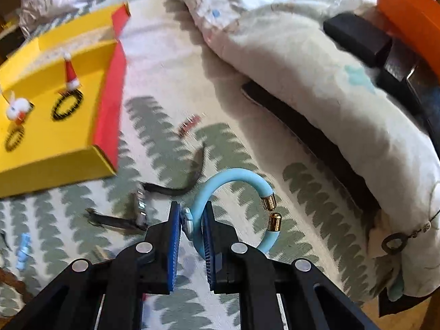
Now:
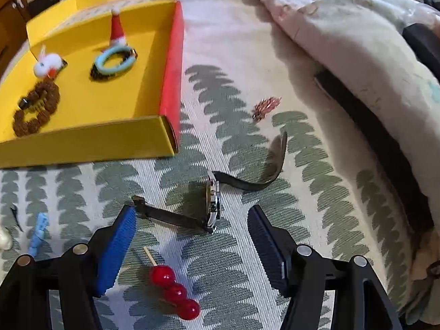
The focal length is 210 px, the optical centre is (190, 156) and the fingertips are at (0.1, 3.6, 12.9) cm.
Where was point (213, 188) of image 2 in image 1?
[140, 196]
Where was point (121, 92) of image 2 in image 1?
[74, 127]
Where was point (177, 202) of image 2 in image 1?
[121, 210]
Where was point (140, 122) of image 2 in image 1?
[81, 152]
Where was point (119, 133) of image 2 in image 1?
[71, 161]
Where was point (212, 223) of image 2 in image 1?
[142, 222]
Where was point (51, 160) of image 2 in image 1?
[25, 189]
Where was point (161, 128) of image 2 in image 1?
[98, 155]
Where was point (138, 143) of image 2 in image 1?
[86, 168]
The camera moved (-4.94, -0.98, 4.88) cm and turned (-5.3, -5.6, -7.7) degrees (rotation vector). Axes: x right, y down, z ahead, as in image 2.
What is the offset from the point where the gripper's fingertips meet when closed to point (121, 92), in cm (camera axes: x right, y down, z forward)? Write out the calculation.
Same point in image 1: (74, 127)
Lens distortion: too large to triangulate
Depth ≈ 23.5 cm
Right of the camera ≈ -8.4 cm
Down from the camera ≈ -7.7 cm
Offset = (right, down, depth) − fingertips = (-8.4, -7.7, 23.5) − (0.1, 3.6, 12.9) = (-8.5, -11.3, 10.6) cm
Is that point where the fingertips would close? no
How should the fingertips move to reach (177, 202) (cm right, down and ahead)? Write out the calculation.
Same point in image 1: (121, 210)
Lens distortion: too large to triangulate
Depth ≈ 18.0 cm
Right of the camera = (x − centre x) × depth ÷ focal length = (177 − 190) × 18.0 ÷ 210 = -1.1 cm
Down from the camera = (y − centre y) × depth ÷ focal length = (202 − 156) × 18.0 ÷ 210 = 3.9 cm
Offset = (right, down, depth) − fingertips = (-1.1, 3.9, 18.0) − (0.1, 3.6, 12.9) = (-1.2, 0.3, 5.1) cm
Is that point where the fingertips would close? no
